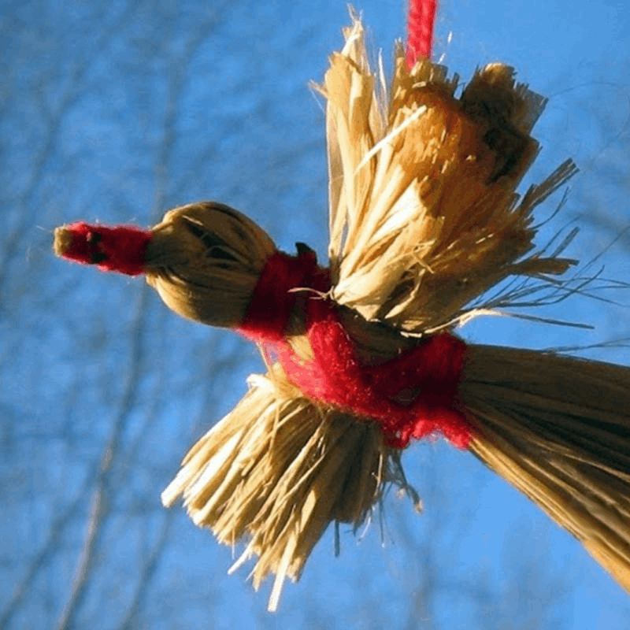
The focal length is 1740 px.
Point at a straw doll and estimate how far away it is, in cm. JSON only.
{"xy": [417, 365], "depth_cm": 31.1}
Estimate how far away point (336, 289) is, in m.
0.308
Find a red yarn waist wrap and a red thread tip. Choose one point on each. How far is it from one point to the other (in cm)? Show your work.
Red yarn waist wrap: at (346, 365), depth ≈ 30.7 cm
Red thread tip: at (104, 246), depth ≈ 29.6 cm
Difference in the image plane ≈ 4.5 cm
Depth difference = 30.7 - 29.6 = 1.1 cm
Total distance = sqrt(difference in the image plane^2 + depth difference^2) = sqrt(4.5^2 + 1.1^2) = 4.6 cm
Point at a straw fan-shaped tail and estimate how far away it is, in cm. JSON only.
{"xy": [629, 462], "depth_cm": 31.1}
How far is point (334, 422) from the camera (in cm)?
31.9
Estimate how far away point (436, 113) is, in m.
0.302
